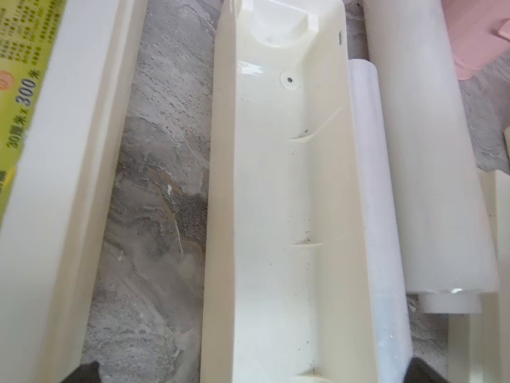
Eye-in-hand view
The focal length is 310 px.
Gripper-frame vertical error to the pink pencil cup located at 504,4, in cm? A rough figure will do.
Up 11 cm
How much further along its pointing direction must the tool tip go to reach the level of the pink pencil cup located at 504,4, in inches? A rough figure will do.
10 in
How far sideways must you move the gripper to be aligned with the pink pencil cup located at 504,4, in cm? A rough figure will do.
Right 23 cm
